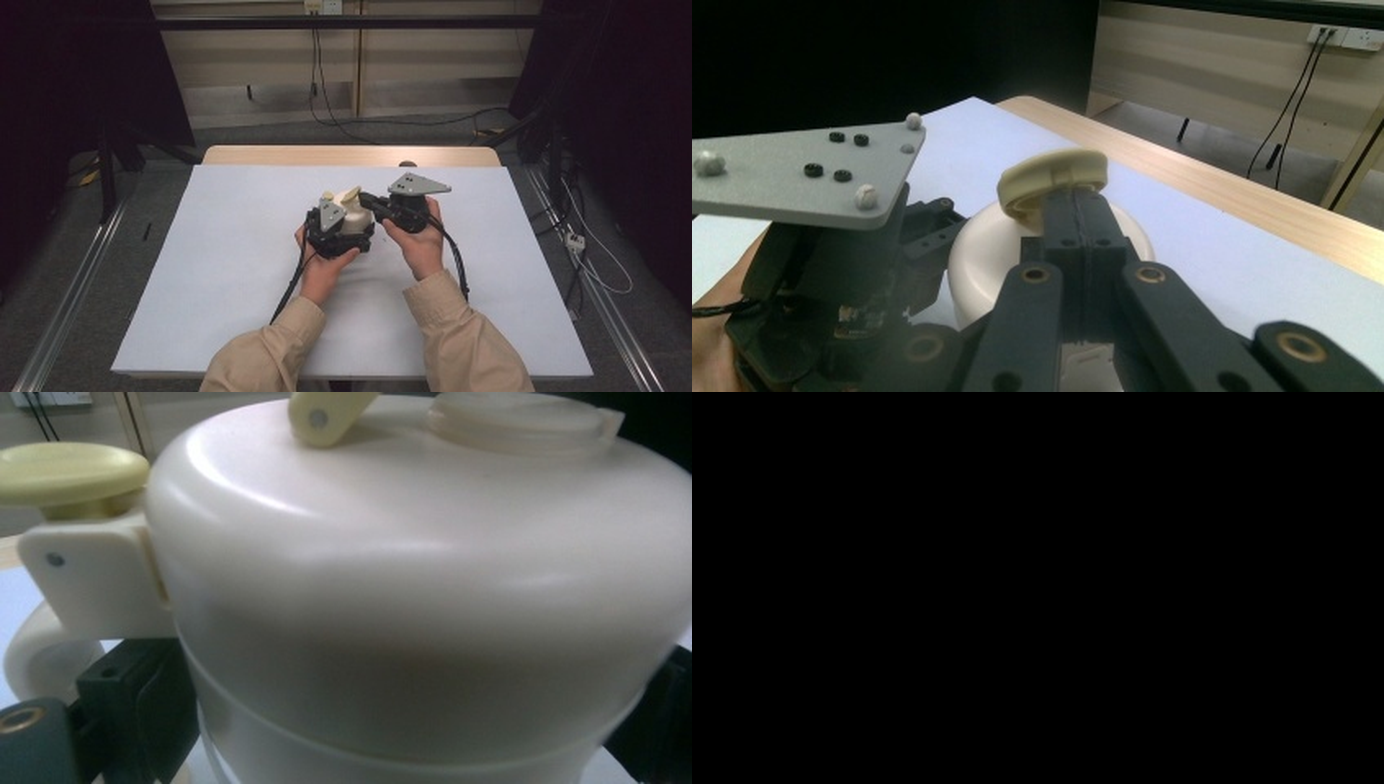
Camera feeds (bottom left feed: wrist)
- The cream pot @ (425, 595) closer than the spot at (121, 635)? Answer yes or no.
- Yes
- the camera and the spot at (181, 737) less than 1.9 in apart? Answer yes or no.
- No
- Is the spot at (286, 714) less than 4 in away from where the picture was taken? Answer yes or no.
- Yes
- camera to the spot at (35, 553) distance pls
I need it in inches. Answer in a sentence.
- The estimated depth of the spot at (35, 553) from the camera is 2.4 in.
